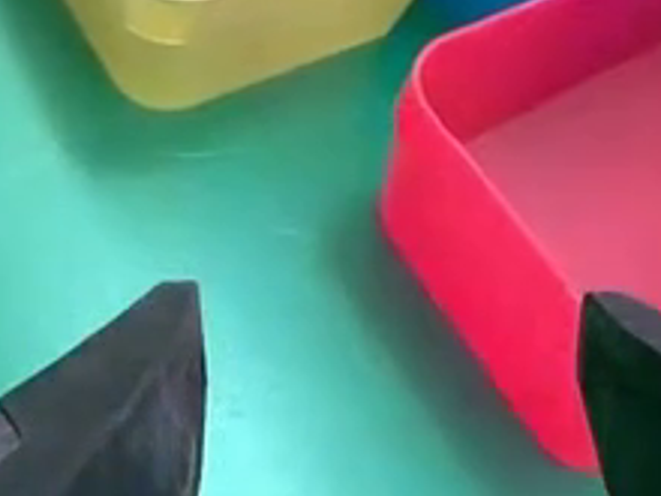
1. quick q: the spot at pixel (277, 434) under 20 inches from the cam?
Yes
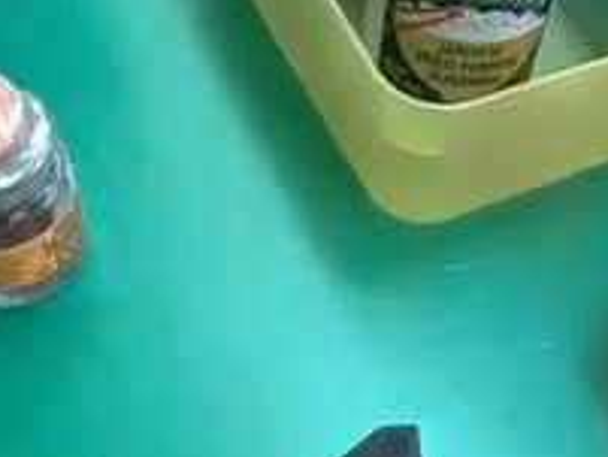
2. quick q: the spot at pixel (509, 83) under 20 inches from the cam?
Yes
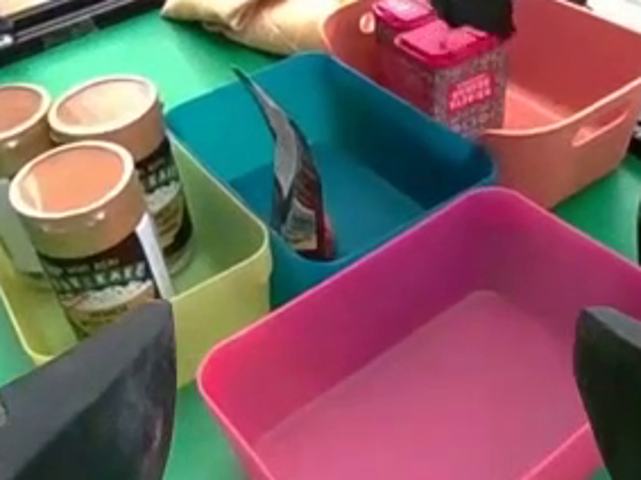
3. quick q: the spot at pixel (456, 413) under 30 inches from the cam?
Yes
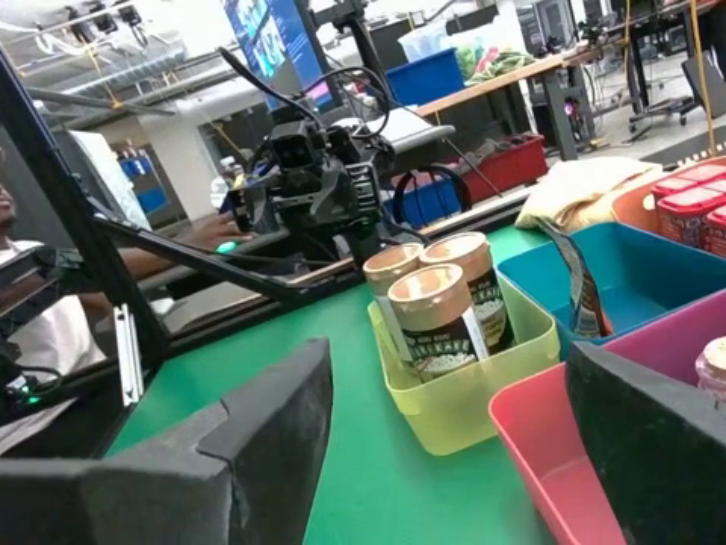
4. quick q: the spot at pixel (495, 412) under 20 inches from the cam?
Yes
